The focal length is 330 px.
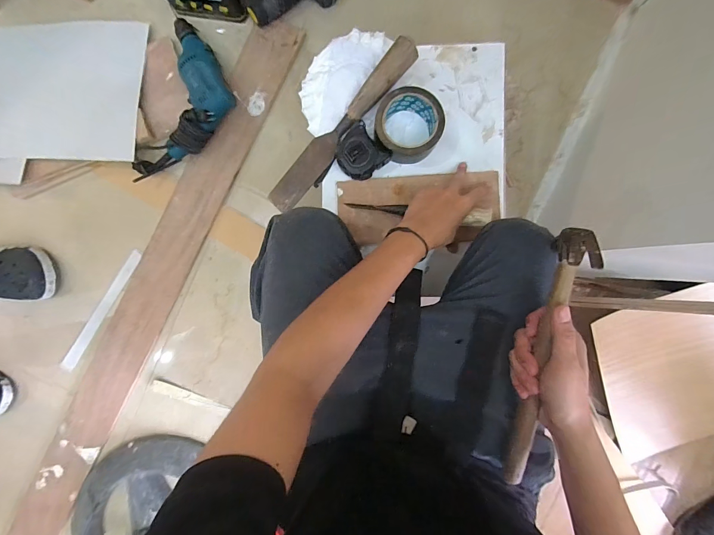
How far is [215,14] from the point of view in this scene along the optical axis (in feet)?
2.325

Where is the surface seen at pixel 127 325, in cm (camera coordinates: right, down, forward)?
(-52.3, 13.2, 75.5)

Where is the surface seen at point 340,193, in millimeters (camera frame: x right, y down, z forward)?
(-26, -116, 524)

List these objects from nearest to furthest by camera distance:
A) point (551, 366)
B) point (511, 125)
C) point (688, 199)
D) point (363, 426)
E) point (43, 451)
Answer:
point (551, 366), point (363, 426), point (688, 199), point (511, 125), point (43, 451)

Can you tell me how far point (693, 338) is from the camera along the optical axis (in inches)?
22.32

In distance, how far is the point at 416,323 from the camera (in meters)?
0.391

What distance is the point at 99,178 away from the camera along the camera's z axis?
783 mm

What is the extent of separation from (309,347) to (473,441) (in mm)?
251

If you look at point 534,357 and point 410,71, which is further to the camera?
point 410,71

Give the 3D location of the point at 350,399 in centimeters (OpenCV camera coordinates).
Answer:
(-0.8, 15.9, 40.0)

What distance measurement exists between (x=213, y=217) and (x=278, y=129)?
24.3 cm

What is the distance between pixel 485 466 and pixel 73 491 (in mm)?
934

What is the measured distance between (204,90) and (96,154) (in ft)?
1.668

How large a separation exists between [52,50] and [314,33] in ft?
2.146

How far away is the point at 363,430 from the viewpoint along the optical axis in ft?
1.307

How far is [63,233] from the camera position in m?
0.818

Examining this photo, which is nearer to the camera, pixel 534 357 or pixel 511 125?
pixel 534 357

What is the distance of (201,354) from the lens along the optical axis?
75.0 cm

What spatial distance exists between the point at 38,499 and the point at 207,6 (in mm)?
1167

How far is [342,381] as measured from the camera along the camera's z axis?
1.300 ft

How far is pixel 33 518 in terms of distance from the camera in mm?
767

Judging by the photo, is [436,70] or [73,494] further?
[73,494]

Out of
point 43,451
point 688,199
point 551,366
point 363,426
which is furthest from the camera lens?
point 43,451
